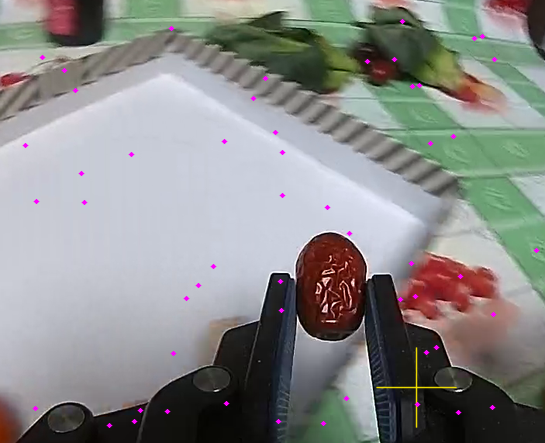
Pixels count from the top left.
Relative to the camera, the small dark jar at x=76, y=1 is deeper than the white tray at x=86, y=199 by 9.9 cm.
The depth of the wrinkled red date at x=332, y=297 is 12.1 cm.
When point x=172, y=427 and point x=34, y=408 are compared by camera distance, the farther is point x=34, y=408.
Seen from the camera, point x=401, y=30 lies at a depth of 38.9 cm.
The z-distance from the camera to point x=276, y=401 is 8.0 cm.
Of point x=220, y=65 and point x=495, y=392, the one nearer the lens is point x=495, y=392.
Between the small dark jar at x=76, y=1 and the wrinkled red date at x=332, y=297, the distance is 33.8 cm.
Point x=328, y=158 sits 28.3 cm from the camera.
